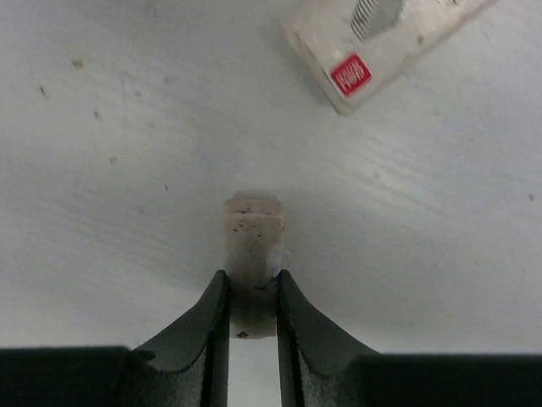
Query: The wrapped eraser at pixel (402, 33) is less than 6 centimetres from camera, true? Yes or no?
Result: no
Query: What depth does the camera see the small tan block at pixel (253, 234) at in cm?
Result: 12.8 centimetres
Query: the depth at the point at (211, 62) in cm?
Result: 12.1 centimetres
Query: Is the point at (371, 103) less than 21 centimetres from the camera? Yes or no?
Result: yes
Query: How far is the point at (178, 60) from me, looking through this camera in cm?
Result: 12.1 centimetres
